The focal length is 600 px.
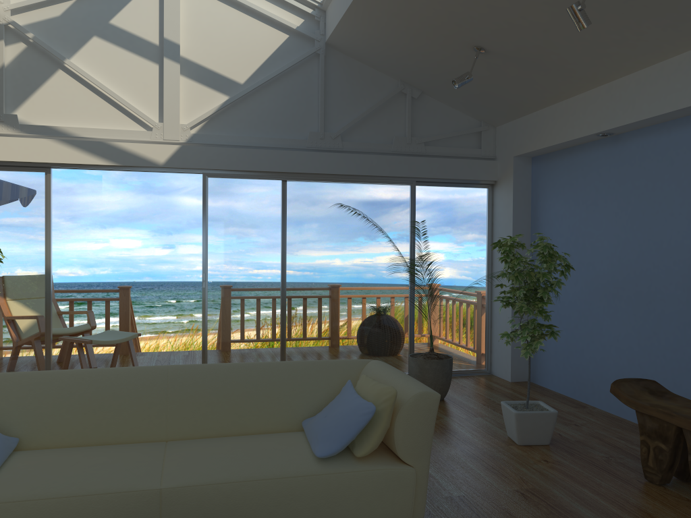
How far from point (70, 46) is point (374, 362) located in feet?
13.0

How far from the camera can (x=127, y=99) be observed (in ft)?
17.4

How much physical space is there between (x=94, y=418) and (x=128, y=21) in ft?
12.5

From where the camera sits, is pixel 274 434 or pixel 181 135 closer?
pixel 274 434

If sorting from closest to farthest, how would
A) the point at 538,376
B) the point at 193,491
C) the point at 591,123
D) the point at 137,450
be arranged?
the point at 193,491 < the point at 137,450 < the point at 591,123 < the point at 538,376

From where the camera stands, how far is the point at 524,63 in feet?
15.3

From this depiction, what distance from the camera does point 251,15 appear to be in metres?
5.56

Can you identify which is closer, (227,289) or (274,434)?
(274,434)

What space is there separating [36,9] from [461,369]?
16.9ft

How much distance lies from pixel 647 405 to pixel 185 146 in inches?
162

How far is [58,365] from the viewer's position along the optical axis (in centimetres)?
648

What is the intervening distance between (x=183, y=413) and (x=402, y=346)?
3250 millimetres

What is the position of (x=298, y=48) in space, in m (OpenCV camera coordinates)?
(-0.44, -1.99, 5.67)

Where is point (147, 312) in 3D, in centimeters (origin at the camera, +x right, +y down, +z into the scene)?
(-384, 104, 1162)

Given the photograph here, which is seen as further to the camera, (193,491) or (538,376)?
(538,376)

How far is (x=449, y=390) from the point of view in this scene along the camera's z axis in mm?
5492

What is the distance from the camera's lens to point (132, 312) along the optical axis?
7.80 meters

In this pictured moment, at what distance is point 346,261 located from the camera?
5797 mm

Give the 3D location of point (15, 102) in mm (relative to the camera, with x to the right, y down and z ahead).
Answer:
(-2803, -1325, 5077)

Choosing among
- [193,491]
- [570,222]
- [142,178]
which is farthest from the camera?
[142,178]

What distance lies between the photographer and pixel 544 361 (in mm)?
5642

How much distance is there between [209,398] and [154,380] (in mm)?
298

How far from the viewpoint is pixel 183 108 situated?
542 centimetres
